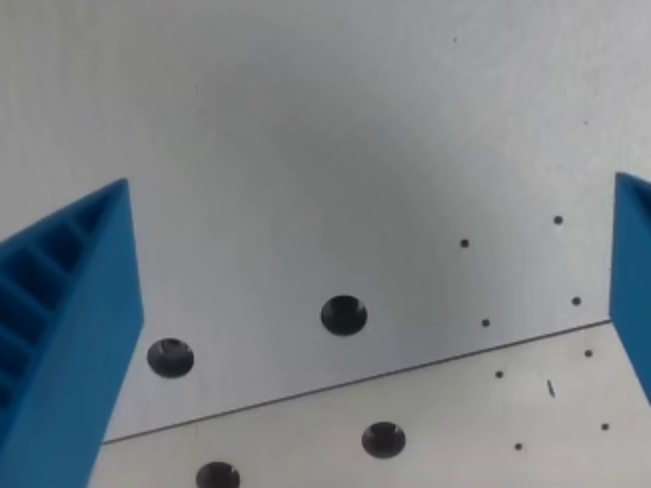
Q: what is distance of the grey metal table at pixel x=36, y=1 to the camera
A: 41.6 centimetres.
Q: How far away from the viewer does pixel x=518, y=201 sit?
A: 44.3 centimetres.
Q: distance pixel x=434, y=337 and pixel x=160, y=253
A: 11.0 centimetres.
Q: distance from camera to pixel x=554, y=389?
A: 47.9 centimetres.
